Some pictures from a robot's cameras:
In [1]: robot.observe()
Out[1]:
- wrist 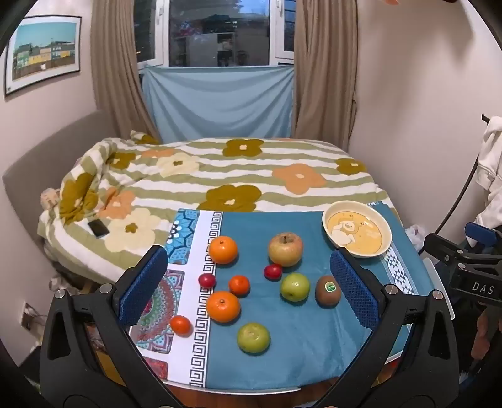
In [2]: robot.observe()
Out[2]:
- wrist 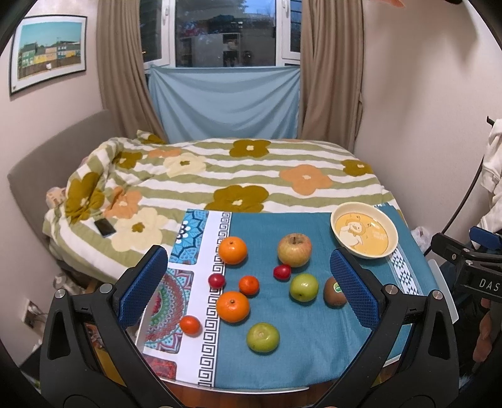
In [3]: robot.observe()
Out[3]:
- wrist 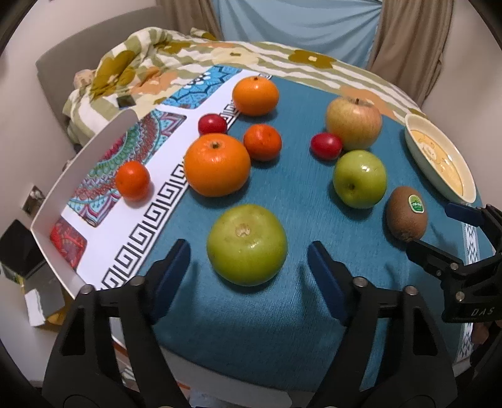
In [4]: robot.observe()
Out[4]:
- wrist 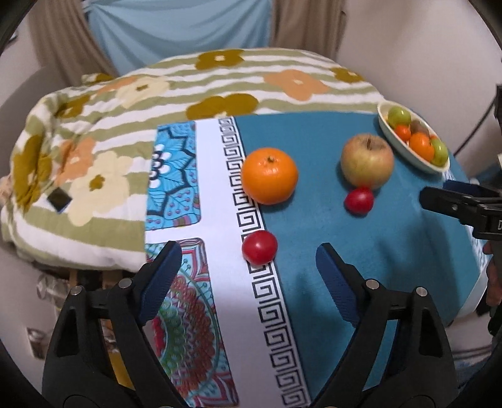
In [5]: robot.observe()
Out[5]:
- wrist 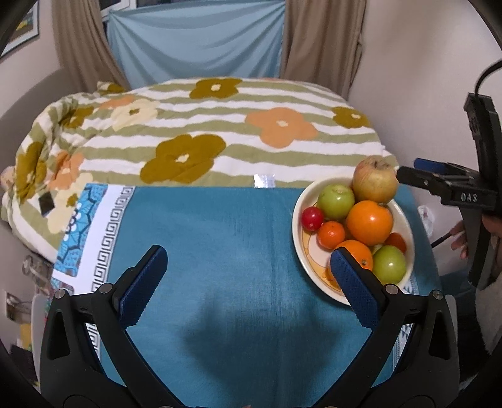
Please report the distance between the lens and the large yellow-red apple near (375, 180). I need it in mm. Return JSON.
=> {"result_mm": 212}
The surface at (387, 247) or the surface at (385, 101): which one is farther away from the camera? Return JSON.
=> {"result": "surface at (385, 101)"}
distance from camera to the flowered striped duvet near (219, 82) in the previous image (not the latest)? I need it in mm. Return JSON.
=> {"result_mm": 726}
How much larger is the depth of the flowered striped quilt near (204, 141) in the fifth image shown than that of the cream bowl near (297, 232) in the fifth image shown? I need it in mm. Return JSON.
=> {"result_mm": 431}
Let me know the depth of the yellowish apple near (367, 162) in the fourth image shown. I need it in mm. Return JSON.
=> {"result_mm": 183}
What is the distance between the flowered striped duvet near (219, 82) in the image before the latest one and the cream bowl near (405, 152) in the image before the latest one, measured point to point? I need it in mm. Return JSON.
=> {"result_mm": 741}
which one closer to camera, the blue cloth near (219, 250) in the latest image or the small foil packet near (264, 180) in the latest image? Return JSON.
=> {"result": "blue cloth"}
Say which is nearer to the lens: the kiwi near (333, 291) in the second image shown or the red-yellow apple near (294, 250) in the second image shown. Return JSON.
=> {"result": "kiwi"}
